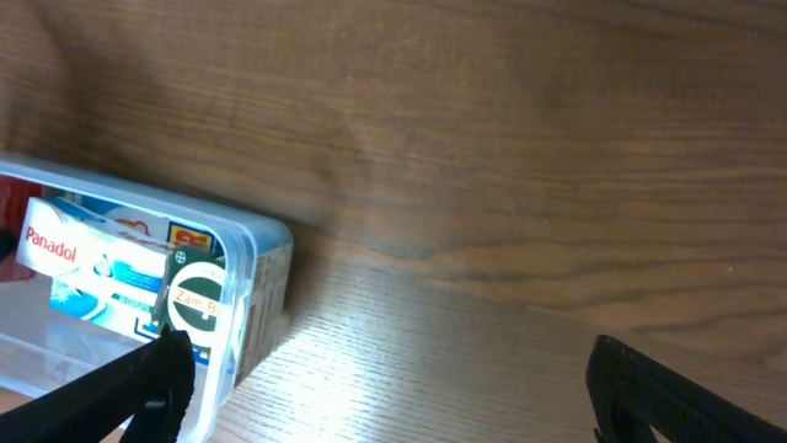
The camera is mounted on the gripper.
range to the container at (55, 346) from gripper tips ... 365 mm.
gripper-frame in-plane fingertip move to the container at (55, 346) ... Left 276 mm and down 159 mm.
